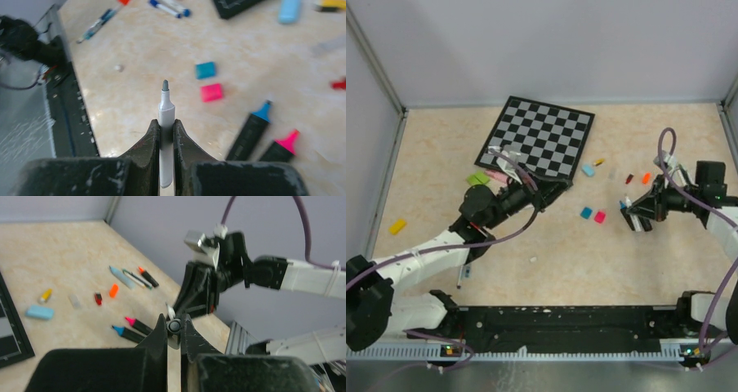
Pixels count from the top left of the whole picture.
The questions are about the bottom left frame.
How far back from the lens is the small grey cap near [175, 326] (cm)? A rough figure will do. 13
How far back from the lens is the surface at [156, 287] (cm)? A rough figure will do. 65
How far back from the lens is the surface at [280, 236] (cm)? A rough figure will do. 60
